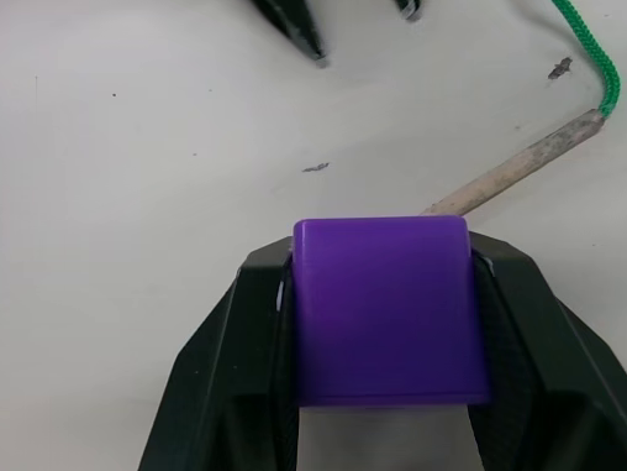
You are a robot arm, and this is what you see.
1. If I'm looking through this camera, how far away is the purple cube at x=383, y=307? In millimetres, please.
74 mm
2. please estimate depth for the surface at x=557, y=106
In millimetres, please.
104 mm
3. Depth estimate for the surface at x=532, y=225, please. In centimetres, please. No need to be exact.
10 cm
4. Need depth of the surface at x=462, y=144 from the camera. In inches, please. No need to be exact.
4 in
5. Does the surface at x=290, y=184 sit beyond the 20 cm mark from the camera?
no
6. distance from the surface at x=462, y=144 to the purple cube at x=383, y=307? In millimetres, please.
49 mm
